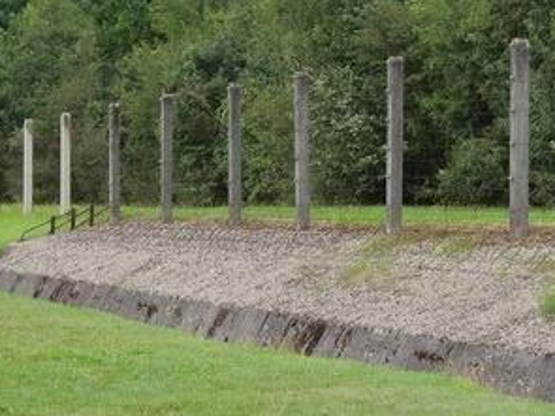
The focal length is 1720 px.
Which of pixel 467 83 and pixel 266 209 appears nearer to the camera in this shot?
pixel 266 209

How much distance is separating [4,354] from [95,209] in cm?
1836

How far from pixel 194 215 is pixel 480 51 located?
1178 cm

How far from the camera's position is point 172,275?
24.5m

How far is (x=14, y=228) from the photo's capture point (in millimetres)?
39615

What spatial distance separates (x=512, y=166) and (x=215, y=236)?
26.6 feet

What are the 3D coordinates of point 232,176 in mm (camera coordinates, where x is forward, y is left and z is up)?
(25484, 668, 474)

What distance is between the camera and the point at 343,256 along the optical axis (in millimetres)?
20994

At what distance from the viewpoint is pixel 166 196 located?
29.7 metres

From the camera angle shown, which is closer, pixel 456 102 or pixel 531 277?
pixel 531 277

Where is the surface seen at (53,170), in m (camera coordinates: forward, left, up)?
(51.28, 6.66, 1.12)

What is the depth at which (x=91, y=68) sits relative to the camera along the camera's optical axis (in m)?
76.2

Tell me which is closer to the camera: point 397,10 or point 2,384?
point 2,384

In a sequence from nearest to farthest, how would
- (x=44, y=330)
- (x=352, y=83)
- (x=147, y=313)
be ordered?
(x=44, y=330) → (x=147, y=313) → (x=352, y=83)

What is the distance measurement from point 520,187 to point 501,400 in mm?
5557

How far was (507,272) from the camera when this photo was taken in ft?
56.3

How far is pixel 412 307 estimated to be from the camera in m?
17.5

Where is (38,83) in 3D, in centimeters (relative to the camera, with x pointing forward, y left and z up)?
(7935, 1101, 573)

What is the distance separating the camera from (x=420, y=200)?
3536 cm

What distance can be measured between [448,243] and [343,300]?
1347mm

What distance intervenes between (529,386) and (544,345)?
1.51 ft

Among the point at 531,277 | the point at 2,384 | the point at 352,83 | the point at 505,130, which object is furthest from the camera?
the point at 352,83

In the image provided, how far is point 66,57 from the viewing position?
7807 centimetres
